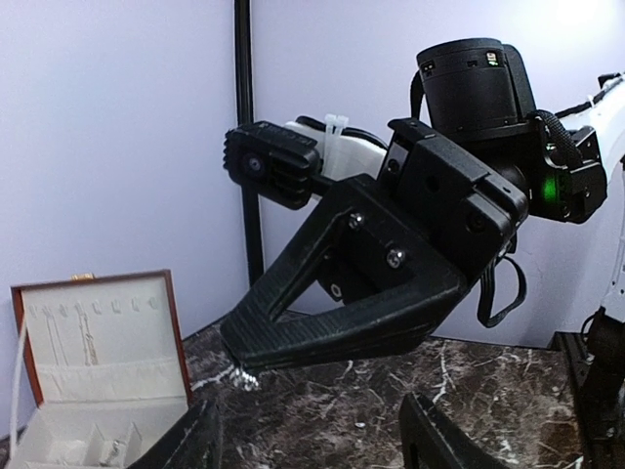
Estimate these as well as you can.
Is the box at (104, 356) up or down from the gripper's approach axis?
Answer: Down
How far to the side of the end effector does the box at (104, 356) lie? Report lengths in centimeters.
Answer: 26.0 centimeters to the left
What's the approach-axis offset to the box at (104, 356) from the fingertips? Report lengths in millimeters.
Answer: Around 203 millimeters
